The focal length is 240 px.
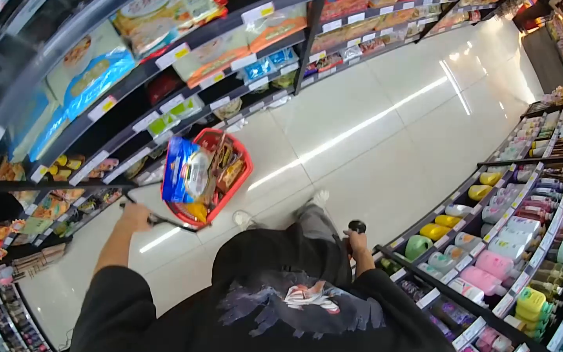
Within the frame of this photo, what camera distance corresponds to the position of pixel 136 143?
936mm

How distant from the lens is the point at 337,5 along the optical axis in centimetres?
72.1

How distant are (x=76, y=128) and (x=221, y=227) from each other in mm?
1016

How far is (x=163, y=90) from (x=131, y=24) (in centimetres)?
34.5

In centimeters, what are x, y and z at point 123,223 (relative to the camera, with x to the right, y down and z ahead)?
(-37.1, 11.0, 47.2)

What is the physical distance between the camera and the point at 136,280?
0.319 metres

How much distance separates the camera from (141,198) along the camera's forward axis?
117.0 centimetres

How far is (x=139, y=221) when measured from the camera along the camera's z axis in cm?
55.8

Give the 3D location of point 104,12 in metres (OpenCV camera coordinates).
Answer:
(-0.311, -0.311, 0.274)

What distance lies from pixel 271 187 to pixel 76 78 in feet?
3.958

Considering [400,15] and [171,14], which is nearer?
[171,14]

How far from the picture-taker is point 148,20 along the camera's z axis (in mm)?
439

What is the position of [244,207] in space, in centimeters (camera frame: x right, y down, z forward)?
(-21.5, 18.5, 140.8)

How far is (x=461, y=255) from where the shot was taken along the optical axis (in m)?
0.882

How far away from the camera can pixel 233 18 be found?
54.0cm

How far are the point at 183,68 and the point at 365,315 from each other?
79.0 centimetres

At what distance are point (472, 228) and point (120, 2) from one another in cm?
166.1

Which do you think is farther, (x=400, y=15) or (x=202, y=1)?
(x=400, y=15)

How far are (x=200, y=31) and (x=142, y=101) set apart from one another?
38.8 cm

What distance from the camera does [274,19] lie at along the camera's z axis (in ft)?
2.268
